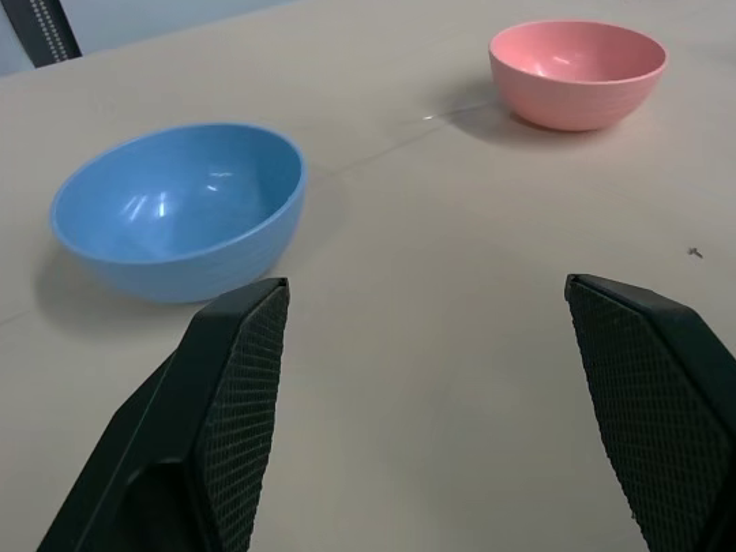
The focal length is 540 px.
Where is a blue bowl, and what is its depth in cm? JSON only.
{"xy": [177, 209], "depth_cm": 33.6}
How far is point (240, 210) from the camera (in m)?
0.336
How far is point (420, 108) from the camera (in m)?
0.462
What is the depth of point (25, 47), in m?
0.769
